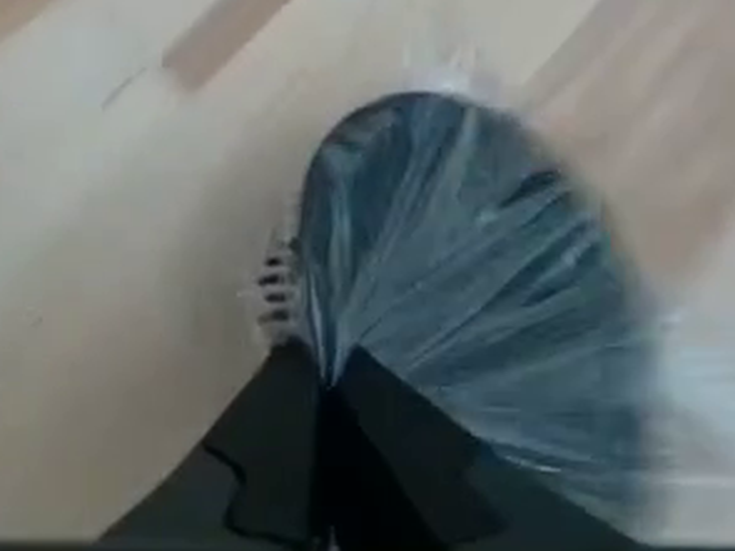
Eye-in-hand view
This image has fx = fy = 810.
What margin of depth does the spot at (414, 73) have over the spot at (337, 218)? Roughly 2.5 cm.
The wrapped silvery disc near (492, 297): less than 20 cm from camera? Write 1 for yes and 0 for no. 1
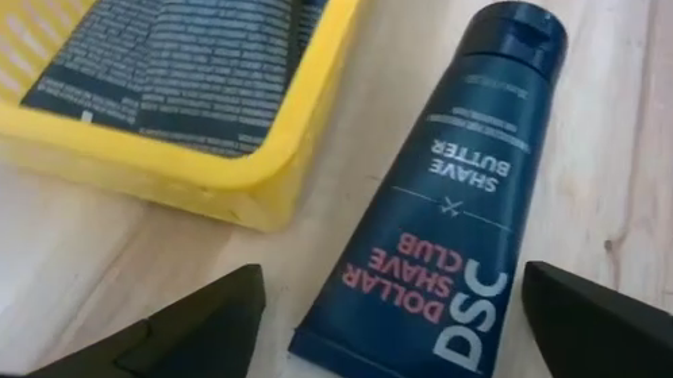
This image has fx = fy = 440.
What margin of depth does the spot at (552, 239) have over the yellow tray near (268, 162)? Roughly 3.3 cm.
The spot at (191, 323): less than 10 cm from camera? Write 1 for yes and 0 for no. 1
